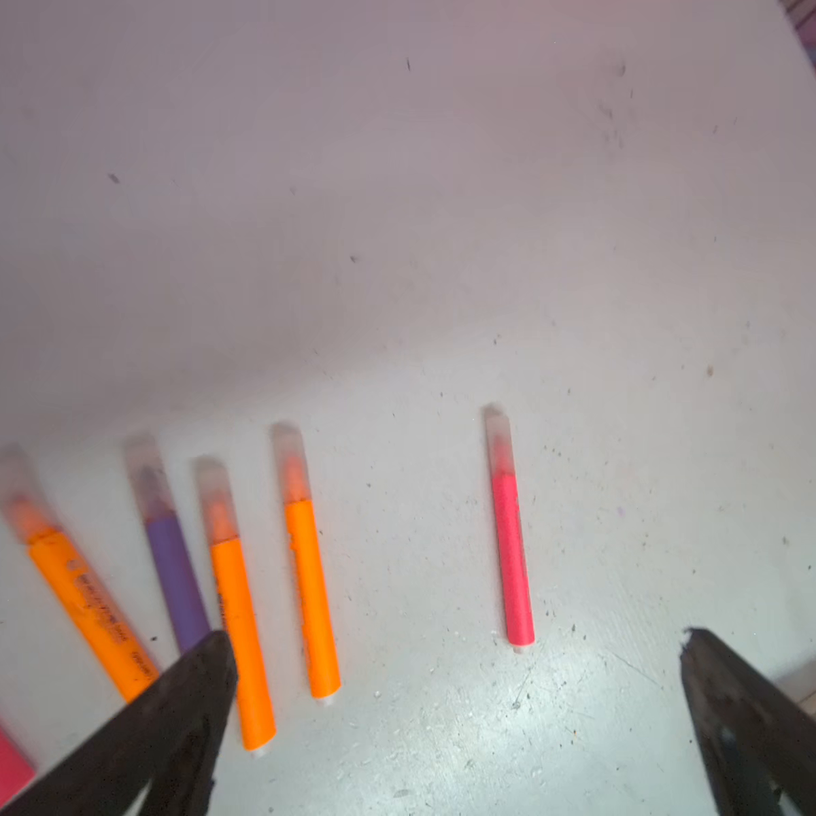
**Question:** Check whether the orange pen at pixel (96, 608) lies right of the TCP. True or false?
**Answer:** false

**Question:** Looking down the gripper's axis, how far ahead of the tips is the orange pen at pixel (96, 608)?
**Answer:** about 0.092 meters

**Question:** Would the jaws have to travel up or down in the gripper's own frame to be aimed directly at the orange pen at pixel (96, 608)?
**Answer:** down

